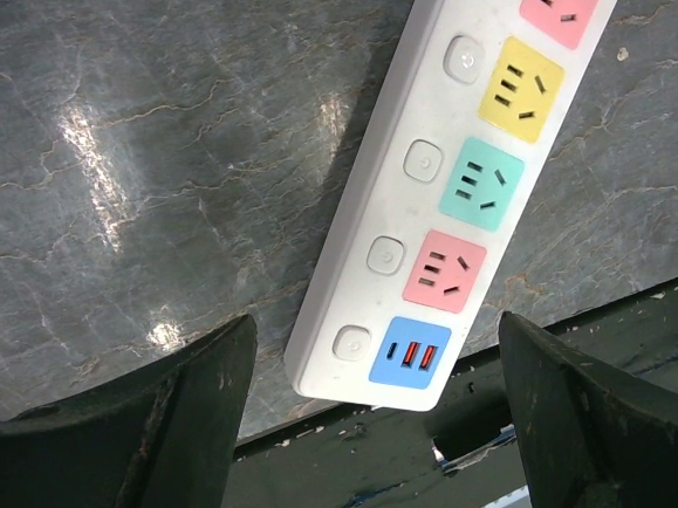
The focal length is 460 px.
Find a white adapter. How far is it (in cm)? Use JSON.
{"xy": [490, 60], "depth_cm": 18.2}
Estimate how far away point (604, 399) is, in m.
0.08
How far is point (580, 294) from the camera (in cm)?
28.7
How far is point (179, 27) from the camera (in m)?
0.17
